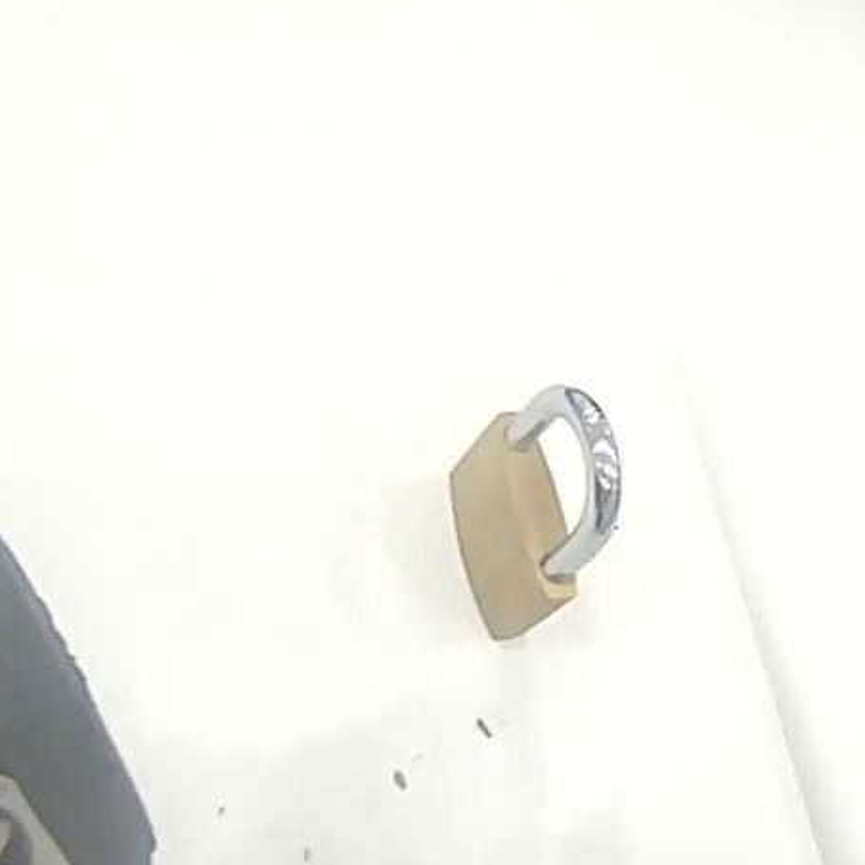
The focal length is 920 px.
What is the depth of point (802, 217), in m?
0.320
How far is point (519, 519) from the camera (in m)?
0.196
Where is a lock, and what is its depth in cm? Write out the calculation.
Position in the image: (508, 517)
Opposite edges: (509, 413), (571, 598)
Apparent size = sqrt((571 - 509)^2 + (598 - 413)^2) = 195 px
Physical size ≈ 4.1 cm
Distance from the camera = focal length * physical size / apparent size = 920 * 4.1 / 195 = 19.3 cm
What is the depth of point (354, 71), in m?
0.259
